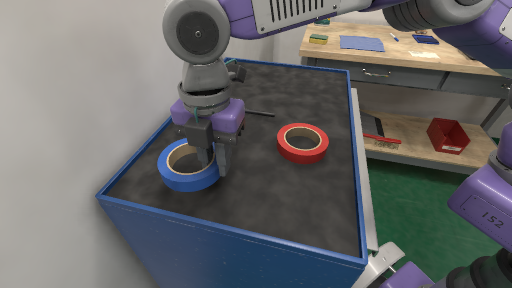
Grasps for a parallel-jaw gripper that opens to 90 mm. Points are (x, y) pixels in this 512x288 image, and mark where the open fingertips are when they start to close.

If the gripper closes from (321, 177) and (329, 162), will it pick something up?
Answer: No

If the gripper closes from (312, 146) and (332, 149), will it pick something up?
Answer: Yes

